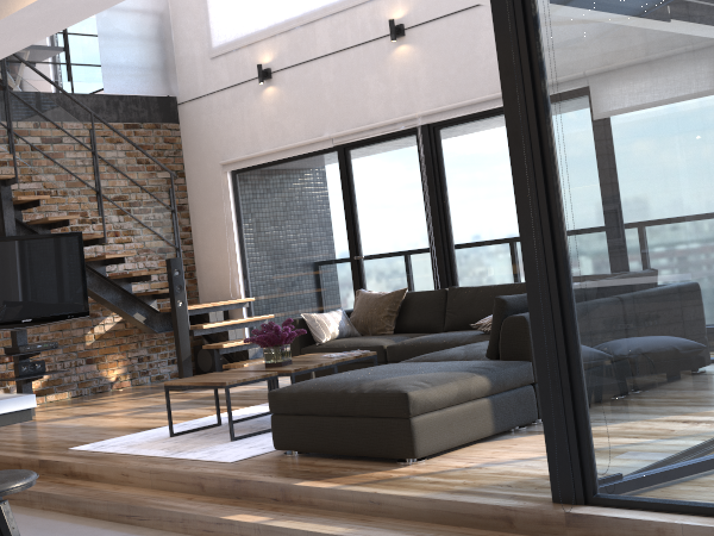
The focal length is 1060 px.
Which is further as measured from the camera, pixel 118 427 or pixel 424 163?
pixel 424 163

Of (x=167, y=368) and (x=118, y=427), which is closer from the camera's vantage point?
(x=118, y=427)

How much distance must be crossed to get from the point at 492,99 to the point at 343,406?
3875 mm

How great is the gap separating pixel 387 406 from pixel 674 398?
1.65 metres

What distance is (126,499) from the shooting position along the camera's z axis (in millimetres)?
5374

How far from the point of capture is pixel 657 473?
12.1 feet

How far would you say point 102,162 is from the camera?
9.30 m

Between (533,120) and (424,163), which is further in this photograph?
(424,163)

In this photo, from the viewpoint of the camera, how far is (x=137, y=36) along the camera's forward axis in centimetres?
1076

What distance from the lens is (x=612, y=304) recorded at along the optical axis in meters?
3.75

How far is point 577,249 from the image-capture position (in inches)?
150

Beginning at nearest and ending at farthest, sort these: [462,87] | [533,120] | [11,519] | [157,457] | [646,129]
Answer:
[11,519] → [646,129] → [533,120] → [157,457] → [462,87]

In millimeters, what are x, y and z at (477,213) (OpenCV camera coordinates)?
(981, -443, 8636)

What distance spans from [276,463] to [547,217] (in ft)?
7.21

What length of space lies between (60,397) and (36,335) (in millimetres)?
634

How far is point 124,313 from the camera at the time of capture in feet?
32.5

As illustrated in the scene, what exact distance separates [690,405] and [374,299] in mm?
5032

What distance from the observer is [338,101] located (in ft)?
31.1

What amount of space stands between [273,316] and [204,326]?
0.86 m

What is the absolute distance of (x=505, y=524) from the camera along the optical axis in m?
3.99

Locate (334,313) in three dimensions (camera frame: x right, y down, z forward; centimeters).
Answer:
(-18, 36, 846)

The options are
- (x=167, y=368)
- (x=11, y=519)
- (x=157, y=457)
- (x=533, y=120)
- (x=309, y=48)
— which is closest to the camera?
(x=11, y=519)

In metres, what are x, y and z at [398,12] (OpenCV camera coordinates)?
(0.35, -2.17, 8.92)
